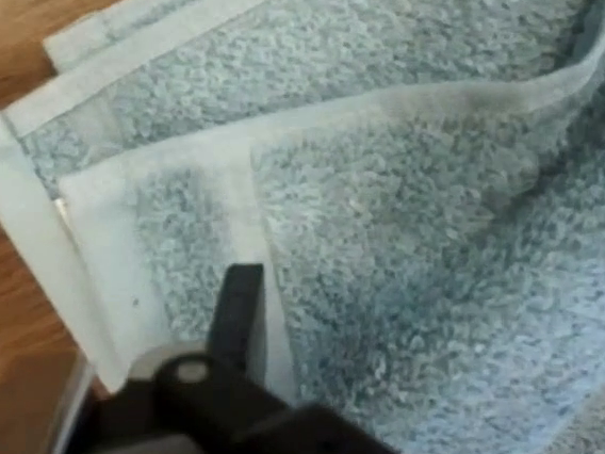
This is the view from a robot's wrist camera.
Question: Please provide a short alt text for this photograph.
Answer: A folded terry towel on a wooden surface, seen from a gripper-mounted camera.

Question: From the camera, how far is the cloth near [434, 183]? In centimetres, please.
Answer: approx. 19.0 cm

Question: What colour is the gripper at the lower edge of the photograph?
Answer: Mostly black

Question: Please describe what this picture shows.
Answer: A folded, pale blue-grey terry cloth with lighter borders lies on a brown wooden surface, with part of a dark gripper visible at the bottom of the view.

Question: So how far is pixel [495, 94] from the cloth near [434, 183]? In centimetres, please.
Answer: approx. 2.6 cm

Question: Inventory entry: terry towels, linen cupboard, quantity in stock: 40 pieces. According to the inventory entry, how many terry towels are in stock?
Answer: The inventory entry lists 40 pieces in stock.

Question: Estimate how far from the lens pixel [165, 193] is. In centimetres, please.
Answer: approx. 19.0 cm

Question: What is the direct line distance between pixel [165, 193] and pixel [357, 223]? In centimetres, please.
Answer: approx. 4.7 cm

